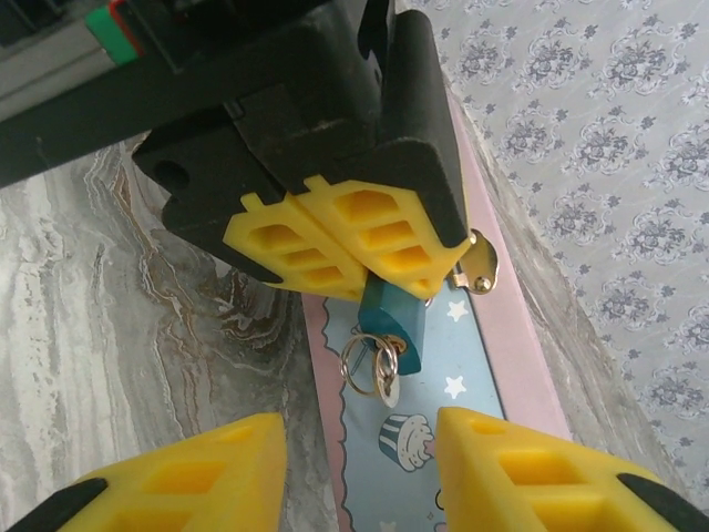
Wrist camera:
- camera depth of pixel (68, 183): 7.2 in.
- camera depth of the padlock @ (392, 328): 4.2 in.
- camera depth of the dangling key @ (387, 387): 4.3 in.
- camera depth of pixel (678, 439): 20.1 in.
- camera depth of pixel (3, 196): 6.5 in.
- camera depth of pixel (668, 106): 17.4 in.
